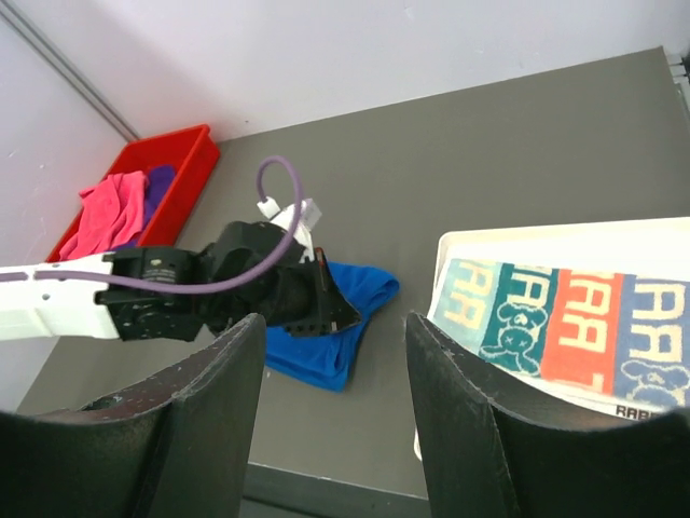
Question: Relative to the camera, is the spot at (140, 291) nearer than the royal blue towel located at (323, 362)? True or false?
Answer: true

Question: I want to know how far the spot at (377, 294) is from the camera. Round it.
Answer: Somewhere near 59 cm.

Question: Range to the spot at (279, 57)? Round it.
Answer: Maybe 84 cm.

